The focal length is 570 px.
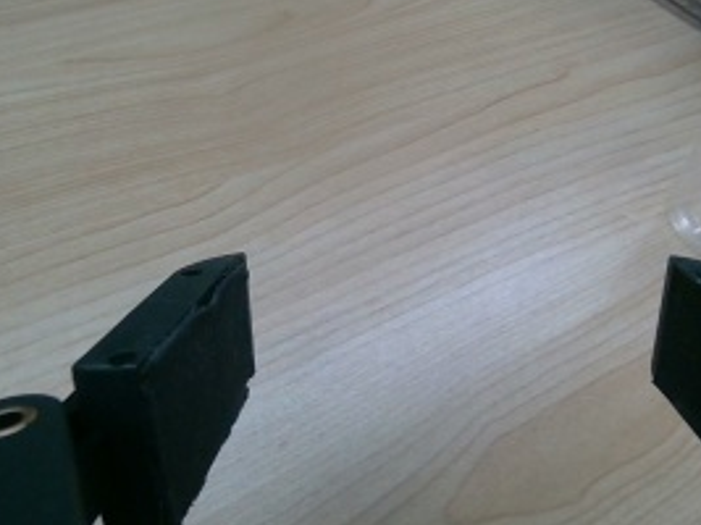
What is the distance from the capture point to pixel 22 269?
181 millimetres

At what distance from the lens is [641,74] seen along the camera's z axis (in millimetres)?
245

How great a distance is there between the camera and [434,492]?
0.140 m

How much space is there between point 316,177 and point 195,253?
50 millimetres

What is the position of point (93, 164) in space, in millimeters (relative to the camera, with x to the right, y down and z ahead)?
(-90, -35, 208)

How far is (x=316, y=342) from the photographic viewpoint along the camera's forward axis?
0.165 metres

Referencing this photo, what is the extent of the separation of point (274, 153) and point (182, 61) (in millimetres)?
70

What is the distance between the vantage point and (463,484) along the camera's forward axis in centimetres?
14.0

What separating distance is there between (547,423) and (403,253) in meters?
0.068

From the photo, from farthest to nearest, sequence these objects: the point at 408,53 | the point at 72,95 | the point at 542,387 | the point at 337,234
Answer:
1. the point at 408,53
2. the point at 72,95
3. the point at 337,234
4. the point at 542,387

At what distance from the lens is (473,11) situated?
0.274m

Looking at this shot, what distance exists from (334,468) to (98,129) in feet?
0.507

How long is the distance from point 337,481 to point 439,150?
0.413ft

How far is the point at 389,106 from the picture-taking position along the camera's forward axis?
0.750ft

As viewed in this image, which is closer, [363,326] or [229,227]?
[363,326]

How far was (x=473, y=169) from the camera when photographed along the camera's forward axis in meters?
0.208

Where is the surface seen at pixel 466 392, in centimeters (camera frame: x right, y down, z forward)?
(3.2, 3.6, 15.5)

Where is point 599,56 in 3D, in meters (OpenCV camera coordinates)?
(0.116, -0.095, 0.253)

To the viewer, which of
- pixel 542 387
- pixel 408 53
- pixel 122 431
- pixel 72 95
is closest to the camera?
pixel 122 431

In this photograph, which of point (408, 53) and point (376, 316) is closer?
point (376, 316)

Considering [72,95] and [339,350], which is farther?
[72,95]

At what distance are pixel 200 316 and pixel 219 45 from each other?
20.2cm

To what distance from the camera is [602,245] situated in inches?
7.33
